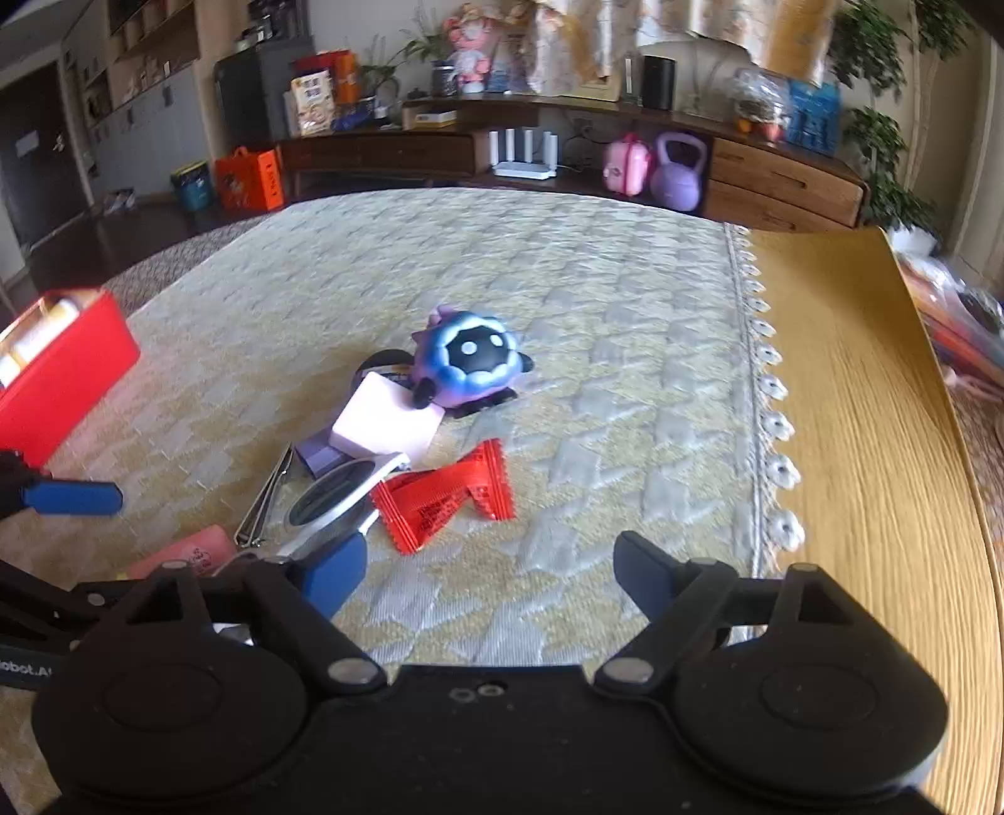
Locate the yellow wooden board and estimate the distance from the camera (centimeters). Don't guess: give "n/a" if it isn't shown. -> [860, 439], 21.6 centimetres
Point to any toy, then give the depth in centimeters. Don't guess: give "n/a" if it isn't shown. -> [467, 363], 20.6 centimetres
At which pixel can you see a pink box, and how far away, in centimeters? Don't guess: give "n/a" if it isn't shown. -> [386, 420], 20.5 centimetres
